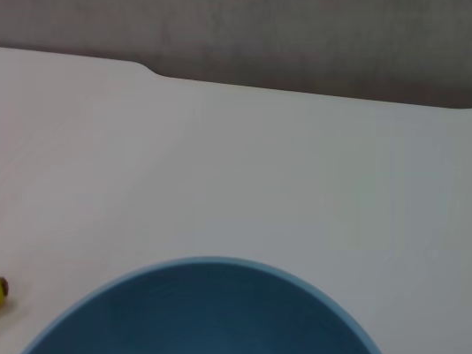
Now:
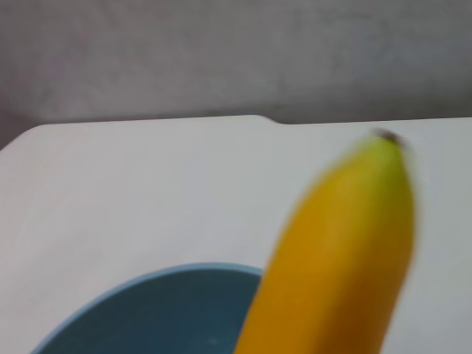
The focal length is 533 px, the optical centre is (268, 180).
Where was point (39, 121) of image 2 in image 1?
out of view
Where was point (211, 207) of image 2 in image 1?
[71, 144]
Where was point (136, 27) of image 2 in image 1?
out of view
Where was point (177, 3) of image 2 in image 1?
out of view
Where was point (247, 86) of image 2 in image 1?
[129, 30]
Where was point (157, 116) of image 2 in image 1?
[32, 46]
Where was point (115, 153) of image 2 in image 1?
out of view
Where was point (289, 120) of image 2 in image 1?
[168, 72]
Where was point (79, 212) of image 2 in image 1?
out of view
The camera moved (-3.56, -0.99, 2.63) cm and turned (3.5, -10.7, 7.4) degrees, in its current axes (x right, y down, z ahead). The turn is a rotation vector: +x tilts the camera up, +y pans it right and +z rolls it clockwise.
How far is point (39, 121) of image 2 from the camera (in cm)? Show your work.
In image 1: out of view, so can't triangulate
Depth: about 81.0 cm
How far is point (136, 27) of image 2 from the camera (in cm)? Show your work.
In image 1: out of view, so can't triangulate
Depth: about 60.9 cm
